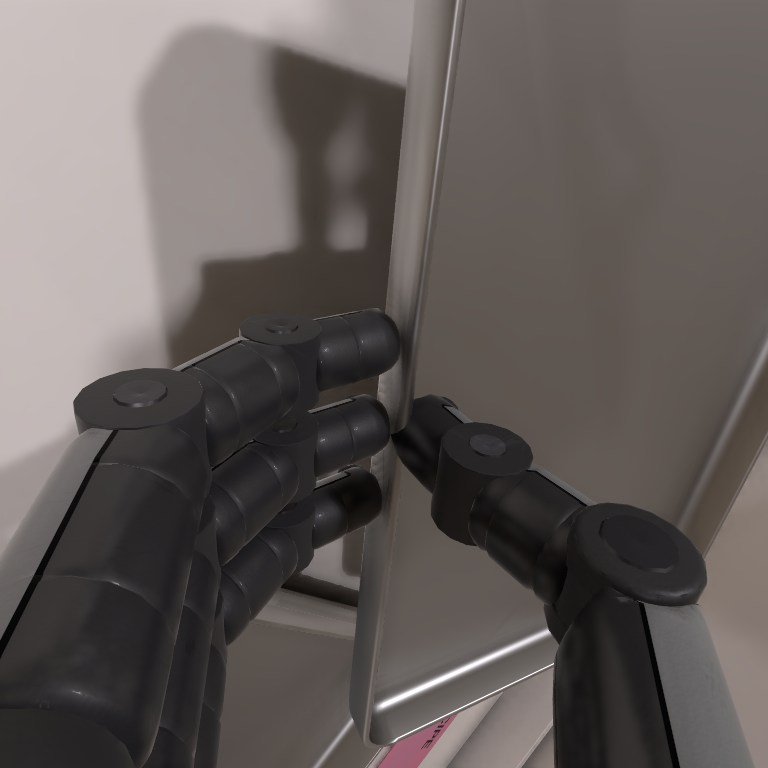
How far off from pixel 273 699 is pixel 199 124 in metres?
0.283

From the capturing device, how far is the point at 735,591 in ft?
1.583

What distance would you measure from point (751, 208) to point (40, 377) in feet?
0.733

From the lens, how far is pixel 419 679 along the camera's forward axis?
0.218m

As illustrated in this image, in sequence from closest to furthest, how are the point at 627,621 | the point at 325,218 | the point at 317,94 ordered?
the point at 627,621, the point at 317,94, the point at 325,218

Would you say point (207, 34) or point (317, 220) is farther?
point (317, 220)

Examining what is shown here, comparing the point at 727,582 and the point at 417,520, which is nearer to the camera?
the point at 417,520

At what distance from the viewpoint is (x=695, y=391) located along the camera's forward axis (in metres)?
0.208

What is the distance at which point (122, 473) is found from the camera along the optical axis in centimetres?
6.1

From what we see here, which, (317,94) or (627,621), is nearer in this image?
(627,621)

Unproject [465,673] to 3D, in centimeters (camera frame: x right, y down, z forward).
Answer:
(3.5, 12.4, 22.5)

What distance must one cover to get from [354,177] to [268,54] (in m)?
0.045

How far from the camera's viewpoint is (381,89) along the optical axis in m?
0.173

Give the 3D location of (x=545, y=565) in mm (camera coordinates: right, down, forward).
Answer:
(28, 32, 93)

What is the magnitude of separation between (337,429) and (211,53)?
0.349ft

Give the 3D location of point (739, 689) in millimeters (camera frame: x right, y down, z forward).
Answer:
(305, 262, 452)

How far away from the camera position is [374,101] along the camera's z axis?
0.173 m

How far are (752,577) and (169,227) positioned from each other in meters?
0.562

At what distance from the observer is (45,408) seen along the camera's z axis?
6.07 inches

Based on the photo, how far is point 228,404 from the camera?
84 mm

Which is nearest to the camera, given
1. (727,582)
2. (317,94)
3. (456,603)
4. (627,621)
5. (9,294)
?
(627,621)

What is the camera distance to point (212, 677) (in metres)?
0.091

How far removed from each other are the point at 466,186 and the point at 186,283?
0.300 ft
